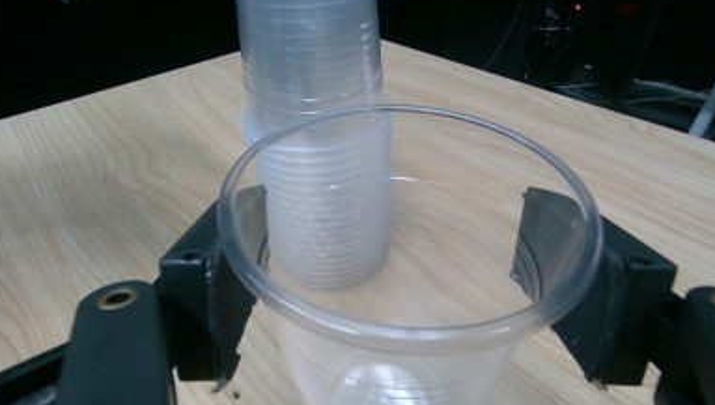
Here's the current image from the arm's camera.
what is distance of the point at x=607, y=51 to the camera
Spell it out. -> one thousand five hundred thirty-four millimetres
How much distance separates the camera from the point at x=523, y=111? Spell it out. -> three hundred eighty millimetres
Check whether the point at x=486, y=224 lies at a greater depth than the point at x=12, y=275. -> no
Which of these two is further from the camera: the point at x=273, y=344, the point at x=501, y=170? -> the point at x=273, y=344
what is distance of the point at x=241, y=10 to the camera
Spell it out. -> one hundred fifty-five millimetres
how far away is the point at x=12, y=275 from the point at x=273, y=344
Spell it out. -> one hundred sixty-eight millimetres
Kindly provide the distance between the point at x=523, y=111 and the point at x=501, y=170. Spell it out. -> three hundred twenty-six millimetres
